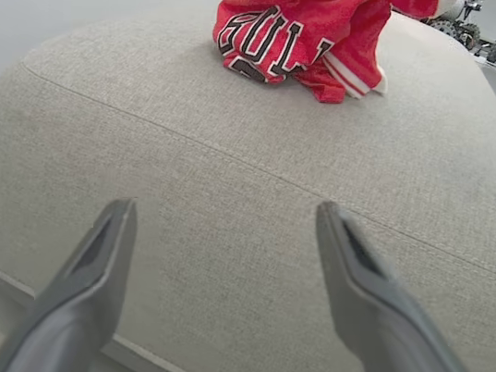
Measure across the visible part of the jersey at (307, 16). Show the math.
Real size ≈ 15.0 cm
Opposite edges: (218, 7), (383, 25)
Size in pixels = √((383 - 218)² + (25 - 7)²) = 166 px
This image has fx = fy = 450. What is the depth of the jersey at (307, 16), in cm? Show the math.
Depth = focal length × real size / size in pixels = 450 × 15.0 / 166 = 40.7 cm
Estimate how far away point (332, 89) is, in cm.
40.8
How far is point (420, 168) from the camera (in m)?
0.363
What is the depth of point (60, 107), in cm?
37.8
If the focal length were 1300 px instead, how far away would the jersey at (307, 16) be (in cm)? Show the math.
Depth = focal length × real size / size in pixels = 1300 × 15.0 / 166 = 117.5 cm
